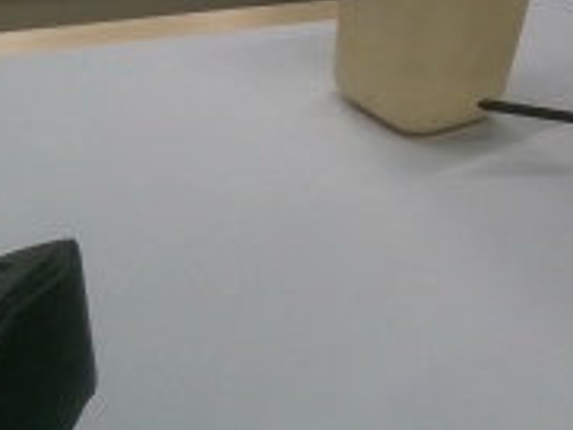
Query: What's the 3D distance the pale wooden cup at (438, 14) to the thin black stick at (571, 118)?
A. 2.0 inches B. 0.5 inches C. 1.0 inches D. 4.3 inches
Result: D
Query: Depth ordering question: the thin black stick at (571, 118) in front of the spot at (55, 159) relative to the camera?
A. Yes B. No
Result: B
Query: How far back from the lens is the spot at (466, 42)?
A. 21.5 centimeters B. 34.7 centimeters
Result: B
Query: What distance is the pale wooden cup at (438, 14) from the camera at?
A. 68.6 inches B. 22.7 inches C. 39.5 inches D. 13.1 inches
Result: D
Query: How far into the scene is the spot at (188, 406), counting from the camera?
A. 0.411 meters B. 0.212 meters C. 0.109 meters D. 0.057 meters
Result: B
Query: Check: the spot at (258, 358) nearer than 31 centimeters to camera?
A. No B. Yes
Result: B
